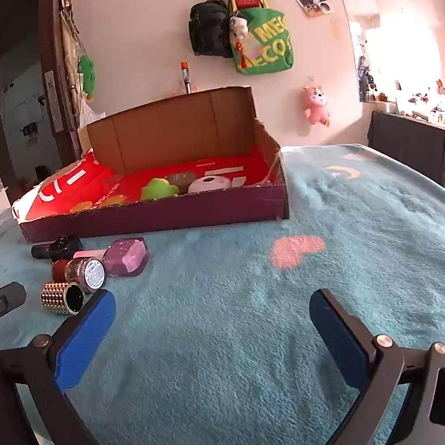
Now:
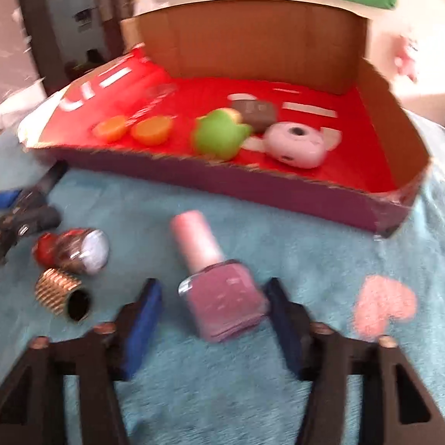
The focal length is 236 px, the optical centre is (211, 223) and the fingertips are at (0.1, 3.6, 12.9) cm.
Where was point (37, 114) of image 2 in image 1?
[23, 201]
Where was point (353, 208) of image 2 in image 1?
[248, 203]
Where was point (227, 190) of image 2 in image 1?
[168, 224]
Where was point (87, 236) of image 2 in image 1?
[87, 261]
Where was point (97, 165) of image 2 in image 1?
[77, 229]
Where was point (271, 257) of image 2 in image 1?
[202, 248]
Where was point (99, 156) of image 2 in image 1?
[79, 219]
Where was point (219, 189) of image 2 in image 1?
[162, 225]
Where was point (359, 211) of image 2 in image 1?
[253, 203]
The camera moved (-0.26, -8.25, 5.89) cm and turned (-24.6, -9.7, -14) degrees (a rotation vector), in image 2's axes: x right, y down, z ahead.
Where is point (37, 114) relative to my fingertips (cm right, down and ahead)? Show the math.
In image 1: (23, 201)
Lens distortion: too large to triangulate
Depth by eye: about 19.5 cm
Right of the camera: about -19.9 cm
Down from the camera: about -12.5 cm
Offset = (right, down, depth) - fingertips = (-19.9, -12.5, 19.5) - (0.1, 3.6, 12.9) = (-20.0, -16.1, 6.6) cm
Between the fingers? no
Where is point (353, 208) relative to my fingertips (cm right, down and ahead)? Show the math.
In image 1: (248, 203)
Lens distortion: noticeable, but triangulation still works here
Without the rotation = (248, 203) rotated by (24.6, 9.7, 14) degrees = (317, 105)
Shift in y = 105 - 208 = -103 px
Pixels from centre = 105 - 223 = -118 px
Depth = (focal length * move down - pixels from centre * move ahead) / shift = (236 * (-8.25) - (-118) * 5.89) / (-103) = (-1947 - (-695.02)) / (-103) = -1251.98 / (-103) = 12.2 cm
Right of the camera: about 8.5 cm
Down from the camera: about -0.9 cm
Offset = (right, down, depth) - fingertips = (8.5, -0.9, 12.2) - (0.1, 3.6, 12.9) = (8.4, -4.5, -0.7) cm
Between the fingers? no
